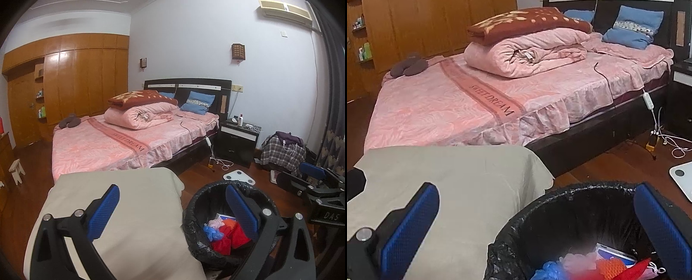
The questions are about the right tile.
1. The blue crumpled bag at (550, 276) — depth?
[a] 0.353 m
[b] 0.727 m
a
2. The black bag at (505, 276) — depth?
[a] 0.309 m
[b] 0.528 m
a
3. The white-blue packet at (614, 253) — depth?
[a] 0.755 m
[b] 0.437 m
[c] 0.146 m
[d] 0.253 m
b
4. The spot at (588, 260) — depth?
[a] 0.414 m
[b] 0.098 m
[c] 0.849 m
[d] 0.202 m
a
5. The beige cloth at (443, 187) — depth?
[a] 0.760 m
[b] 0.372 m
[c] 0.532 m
c
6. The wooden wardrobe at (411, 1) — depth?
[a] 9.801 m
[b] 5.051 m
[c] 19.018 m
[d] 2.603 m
d
